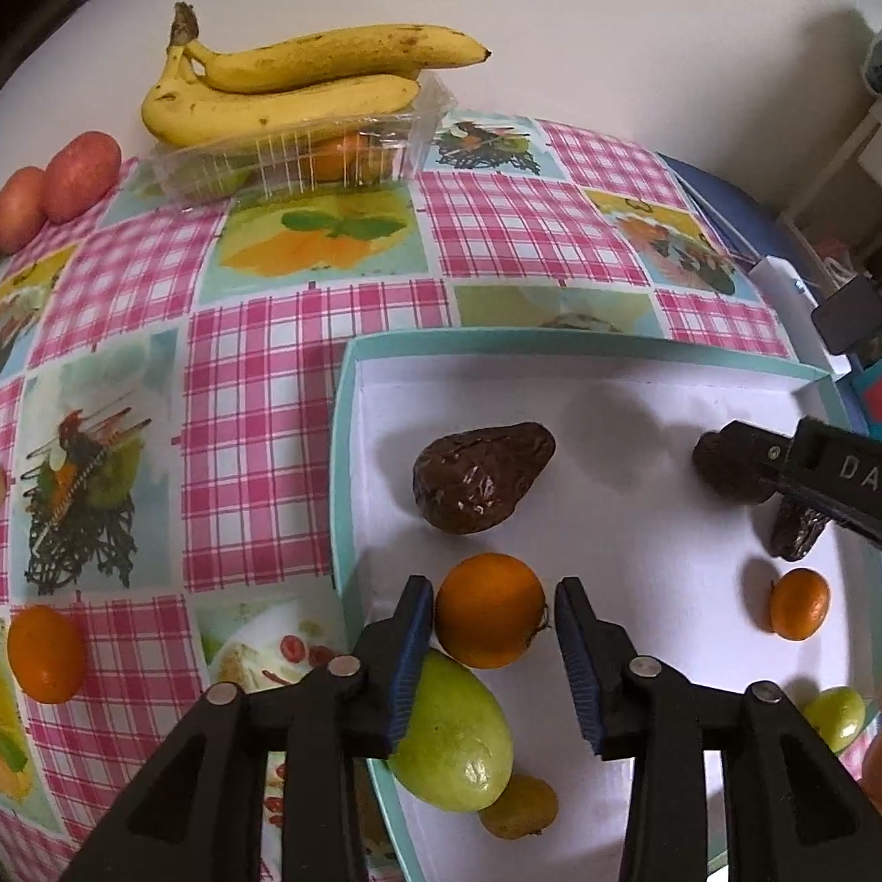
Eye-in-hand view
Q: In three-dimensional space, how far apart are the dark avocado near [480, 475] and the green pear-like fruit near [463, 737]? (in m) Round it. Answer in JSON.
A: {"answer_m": 0.08}
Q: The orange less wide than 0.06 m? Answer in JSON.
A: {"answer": true}
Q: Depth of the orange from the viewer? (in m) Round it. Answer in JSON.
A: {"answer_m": 0.11}
